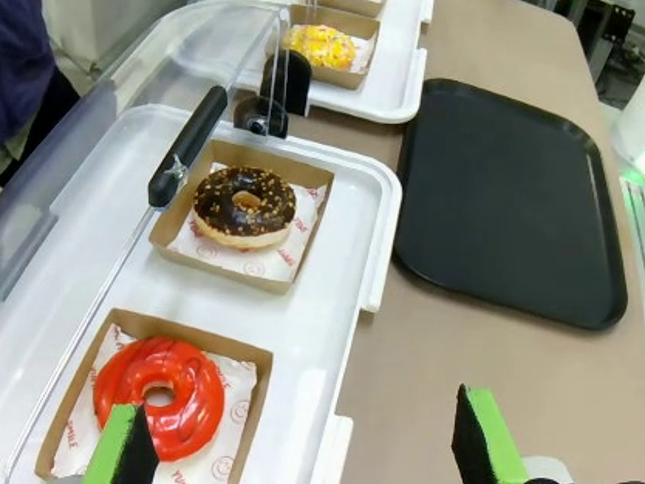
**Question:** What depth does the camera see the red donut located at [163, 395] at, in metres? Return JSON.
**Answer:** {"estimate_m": 0.378}

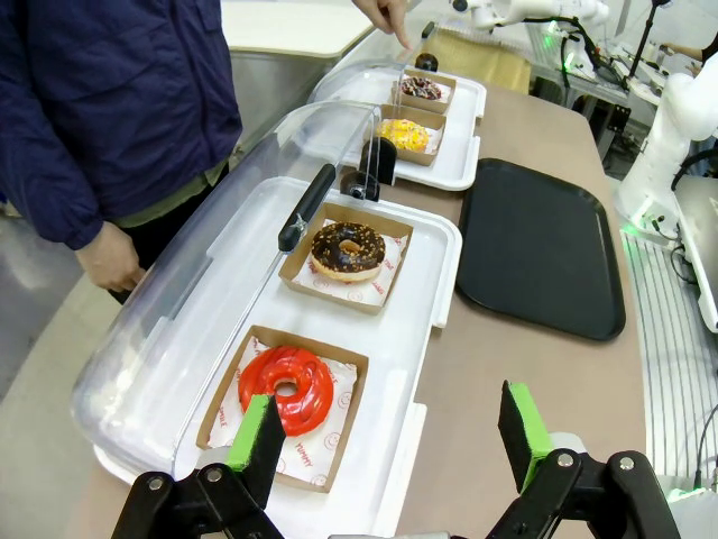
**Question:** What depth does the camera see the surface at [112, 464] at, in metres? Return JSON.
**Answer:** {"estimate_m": 0.315}

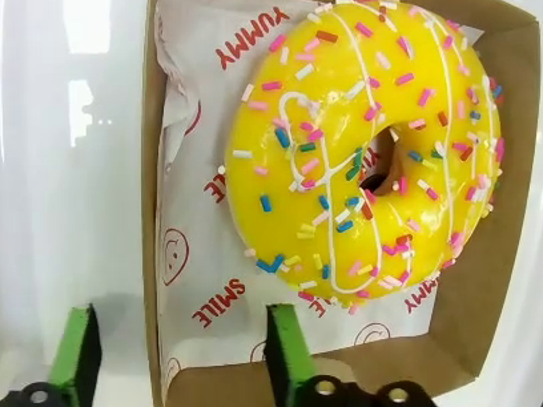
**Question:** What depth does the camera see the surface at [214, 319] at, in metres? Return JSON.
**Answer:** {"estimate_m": 0.159}

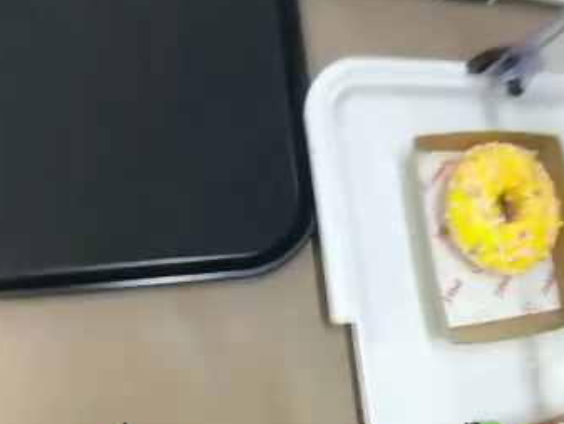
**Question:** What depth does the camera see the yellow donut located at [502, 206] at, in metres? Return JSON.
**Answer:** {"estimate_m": 0.411}

